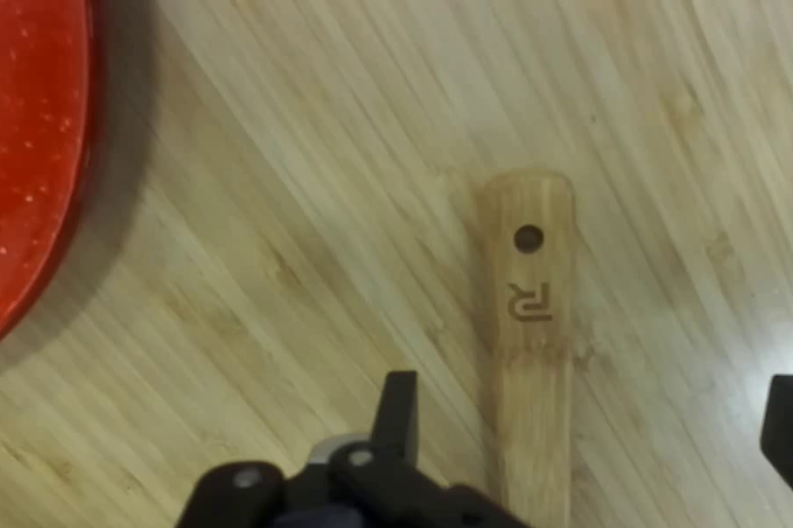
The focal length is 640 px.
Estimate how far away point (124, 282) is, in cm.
19.1
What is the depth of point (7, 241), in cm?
16.6
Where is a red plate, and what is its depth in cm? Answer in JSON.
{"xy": [5, 155], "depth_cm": 15.8}
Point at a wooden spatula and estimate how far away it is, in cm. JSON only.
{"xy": [525, 199], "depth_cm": 16.6}
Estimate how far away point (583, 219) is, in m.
0.179
